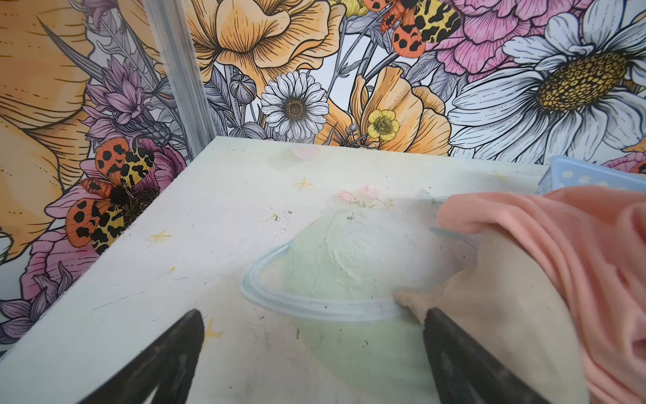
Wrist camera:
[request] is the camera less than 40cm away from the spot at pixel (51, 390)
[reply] yes
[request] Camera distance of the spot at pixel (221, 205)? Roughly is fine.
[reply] 31cm
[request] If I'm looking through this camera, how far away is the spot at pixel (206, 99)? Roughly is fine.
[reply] 44cm
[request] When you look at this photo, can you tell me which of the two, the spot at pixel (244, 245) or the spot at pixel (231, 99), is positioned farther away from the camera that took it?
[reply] the spot at pixel (231, 99)
